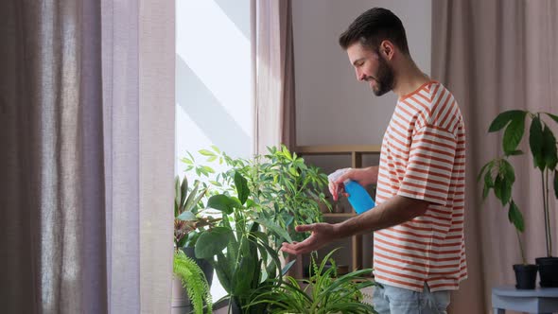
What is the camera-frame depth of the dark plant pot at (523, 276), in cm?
359.4
